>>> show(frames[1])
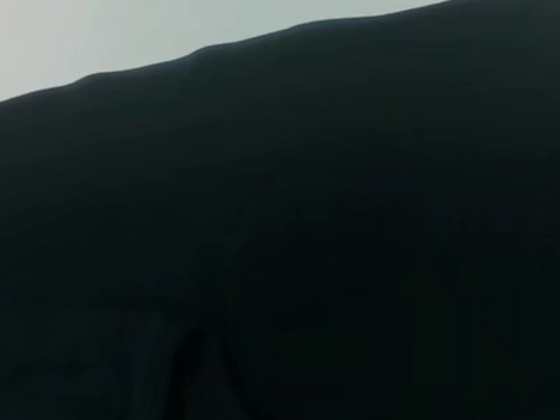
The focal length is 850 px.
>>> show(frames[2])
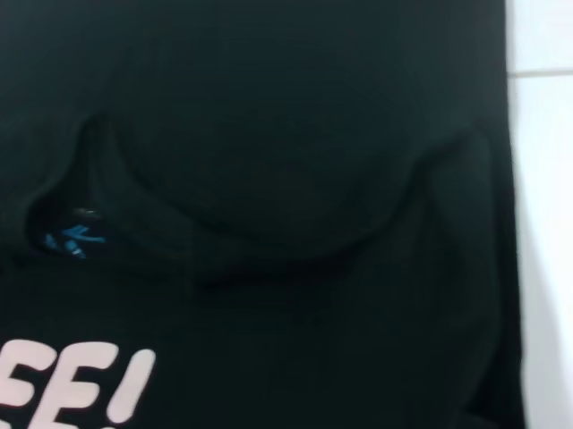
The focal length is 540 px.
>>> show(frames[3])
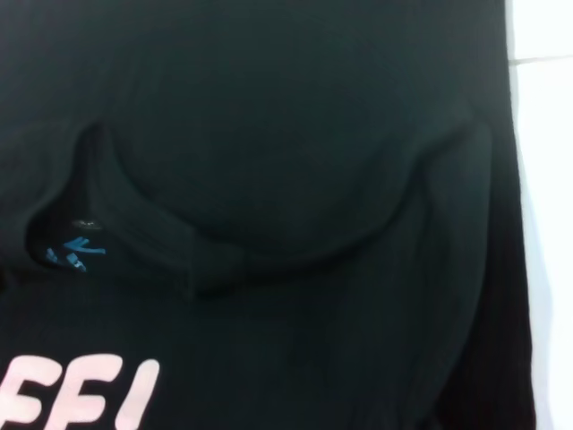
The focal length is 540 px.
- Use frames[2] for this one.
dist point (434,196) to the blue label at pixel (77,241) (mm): 214
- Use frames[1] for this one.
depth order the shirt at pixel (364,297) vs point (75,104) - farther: point (75,104)
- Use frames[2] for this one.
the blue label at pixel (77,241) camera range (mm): 335
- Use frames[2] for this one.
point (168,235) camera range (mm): 311
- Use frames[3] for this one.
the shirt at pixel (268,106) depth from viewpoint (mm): 343
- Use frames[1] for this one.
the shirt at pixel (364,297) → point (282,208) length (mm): 77
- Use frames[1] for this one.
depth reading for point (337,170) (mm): 445
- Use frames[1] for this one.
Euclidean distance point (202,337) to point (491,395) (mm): 145
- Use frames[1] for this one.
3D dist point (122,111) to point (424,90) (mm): 205
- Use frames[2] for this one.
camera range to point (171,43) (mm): 414
